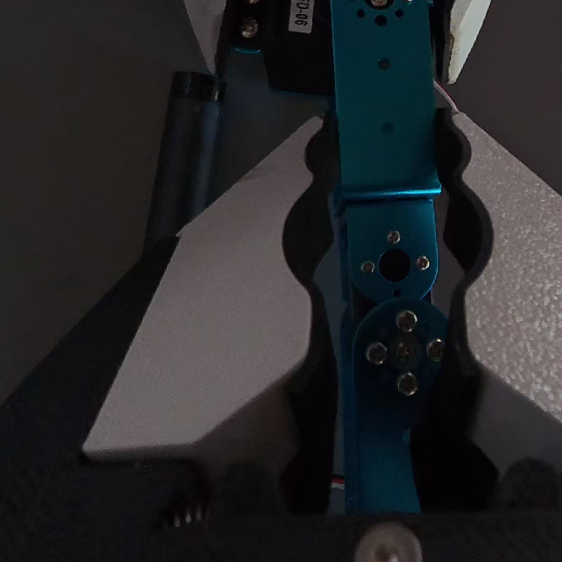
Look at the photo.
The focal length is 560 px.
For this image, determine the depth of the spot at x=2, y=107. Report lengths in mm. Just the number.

185

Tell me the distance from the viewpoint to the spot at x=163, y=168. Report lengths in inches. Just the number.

7.0

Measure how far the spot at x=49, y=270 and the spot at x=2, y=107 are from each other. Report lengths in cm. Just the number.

5.2

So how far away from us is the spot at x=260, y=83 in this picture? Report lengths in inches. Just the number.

7.4

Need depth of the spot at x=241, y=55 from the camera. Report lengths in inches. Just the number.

7.4

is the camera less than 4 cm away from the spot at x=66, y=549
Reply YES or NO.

NO

